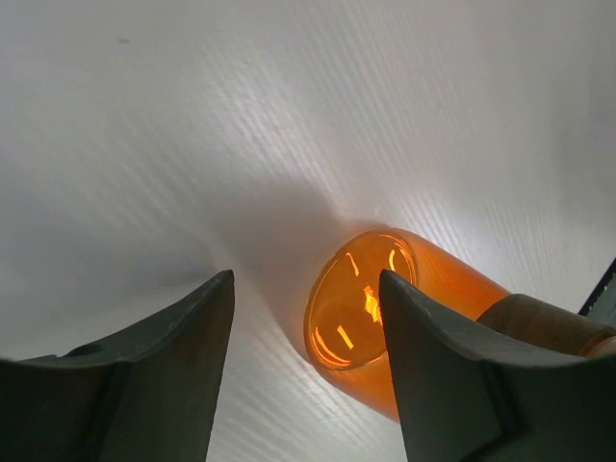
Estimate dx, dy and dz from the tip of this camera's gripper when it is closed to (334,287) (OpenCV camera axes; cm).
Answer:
(1.2, 1.1, 3.3)

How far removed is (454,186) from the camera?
8.79 inches

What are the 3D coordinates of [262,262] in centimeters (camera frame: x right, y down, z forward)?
(-2.2, 1.5, 16.2)

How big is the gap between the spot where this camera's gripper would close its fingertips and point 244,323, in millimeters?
40

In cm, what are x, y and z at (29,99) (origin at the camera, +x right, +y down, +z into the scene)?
(-8.2, -3.7, 10.7)

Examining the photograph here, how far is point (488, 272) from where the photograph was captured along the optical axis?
0.877 feet

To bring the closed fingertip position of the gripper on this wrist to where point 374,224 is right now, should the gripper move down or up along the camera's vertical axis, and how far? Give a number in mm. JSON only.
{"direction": "up", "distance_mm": 19}

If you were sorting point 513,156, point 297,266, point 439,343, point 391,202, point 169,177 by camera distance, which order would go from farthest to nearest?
point 513,156 > point 391,202 > point 297,266 > point 169,177 > point 439,343

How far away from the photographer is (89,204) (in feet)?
0.398

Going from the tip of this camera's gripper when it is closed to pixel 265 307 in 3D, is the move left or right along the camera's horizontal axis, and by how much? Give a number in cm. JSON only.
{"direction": "left", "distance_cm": 2.0}

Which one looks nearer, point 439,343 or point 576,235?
point 439,343

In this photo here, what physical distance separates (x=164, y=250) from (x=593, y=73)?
1.092 ft

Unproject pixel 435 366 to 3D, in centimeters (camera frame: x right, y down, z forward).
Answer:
(2.8, 3.1, 8.3)

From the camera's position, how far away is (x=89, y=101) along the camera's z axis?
115 millimetres

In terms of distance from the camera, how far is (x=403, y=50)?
17.8 cm

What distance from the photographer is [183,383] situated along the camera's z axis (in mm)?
89

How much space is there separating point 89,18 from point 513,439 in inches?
5.76

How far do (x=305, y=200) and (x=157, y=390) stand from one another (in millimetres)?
107

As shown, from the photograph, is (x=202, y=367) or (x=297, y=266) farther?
(x=297, y=266)

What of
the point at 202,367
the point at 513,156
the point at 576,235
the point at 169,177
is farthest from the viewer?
the point at 576,235

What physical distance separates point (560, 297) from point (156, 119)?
38.1 centimetres

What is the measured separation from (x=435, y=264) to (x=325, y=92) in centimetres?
11.0

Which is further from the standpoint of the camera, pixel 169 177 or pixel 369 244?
pixel 369 244

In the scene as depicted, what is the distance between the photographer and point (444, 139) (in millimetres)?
208

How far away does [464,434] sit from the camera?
7.0 cm

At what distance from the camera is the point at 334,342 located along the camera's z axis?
18.4 centimetres

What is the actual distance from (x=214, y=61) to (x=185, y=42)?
0.011m
